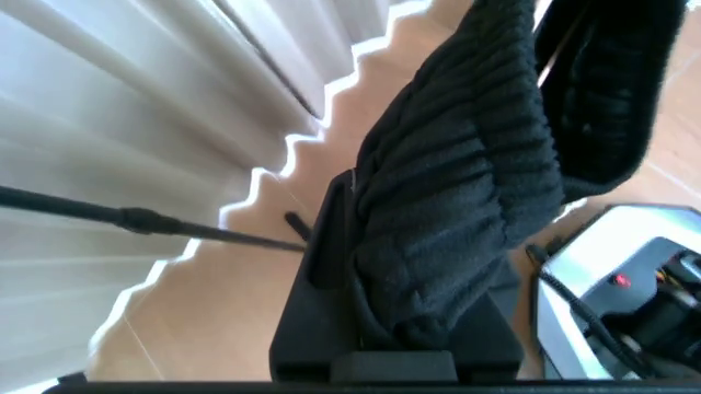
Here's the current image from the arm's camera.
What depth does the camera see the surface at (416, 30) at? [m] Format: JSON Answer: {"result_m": 1.37}
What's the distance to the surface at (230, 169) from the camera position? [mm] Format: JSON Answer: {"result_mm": 1269}
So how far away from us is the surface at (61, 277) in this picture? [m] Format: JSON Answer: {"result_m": 1.11}
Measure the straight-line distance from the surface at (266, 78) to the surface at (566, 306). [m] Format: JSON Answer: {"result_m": 0.97}
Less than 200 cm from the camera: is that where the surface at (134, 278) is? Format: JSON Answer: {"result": true}
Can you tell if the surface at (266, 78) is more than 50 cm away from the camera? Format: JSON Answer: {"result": true}
